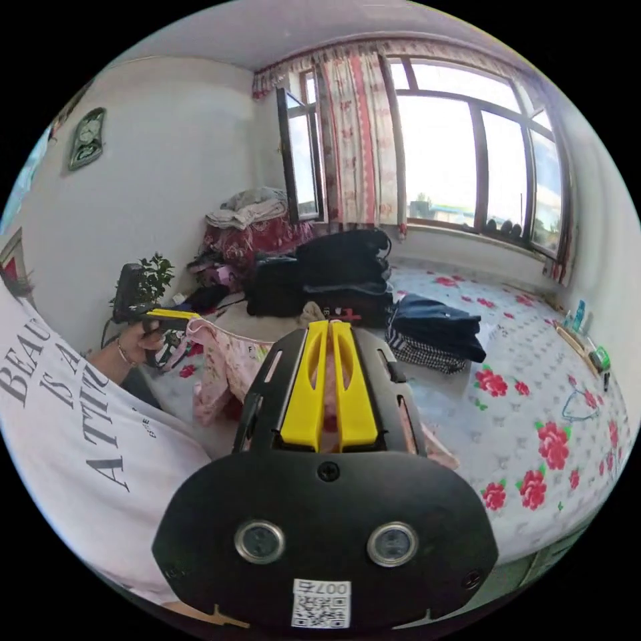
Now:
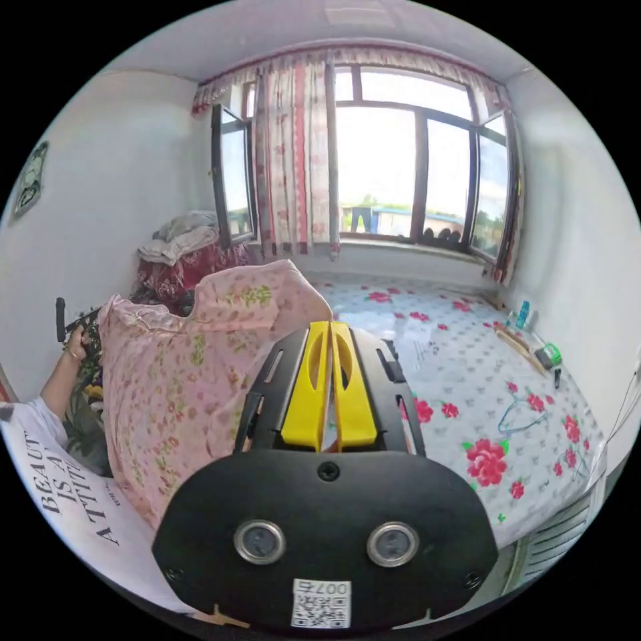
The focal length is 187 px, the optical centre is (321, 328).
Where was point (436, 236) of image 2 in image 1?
[499, 227]
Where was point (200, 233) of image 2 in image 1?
[270, 204]
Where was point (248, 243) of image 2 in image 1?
[313, 222]
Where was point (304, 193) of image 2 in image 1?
[372, 174]
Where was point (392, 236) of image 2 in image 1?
[457, 224]
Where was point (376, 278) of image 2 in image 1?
[440, 265]
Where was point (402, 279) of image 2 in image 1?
[466, 269]
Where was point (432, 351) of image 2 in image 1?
[501, 334]
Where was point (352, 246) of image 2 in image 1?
[418, 230]
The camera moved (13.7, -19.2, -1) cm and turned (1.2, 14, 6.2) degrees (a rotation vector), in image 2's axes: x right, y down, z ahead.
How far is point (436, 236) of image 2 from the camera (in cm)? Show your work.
Match in image 1: (499, 227)
Lens distortion: too large to triangulate
Depth by eye ≈ 179.3 cm
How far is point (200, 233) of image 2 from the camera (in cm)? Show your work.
Match in image 1: (270, 204)
Lens distortion: too large to triangulate
Depth by eye ≈ 139.0 cm
